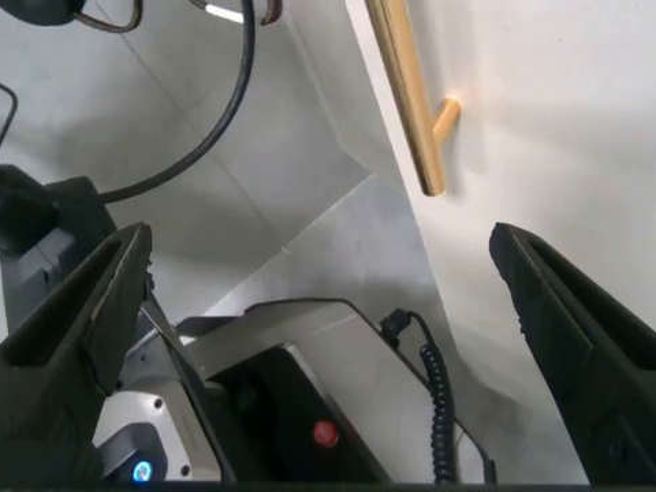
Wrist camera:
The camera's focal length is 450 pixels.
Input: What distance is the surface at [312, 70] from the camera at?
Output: 25.9 in
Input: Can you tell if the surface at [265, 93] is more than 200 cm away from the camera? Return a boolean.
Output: false
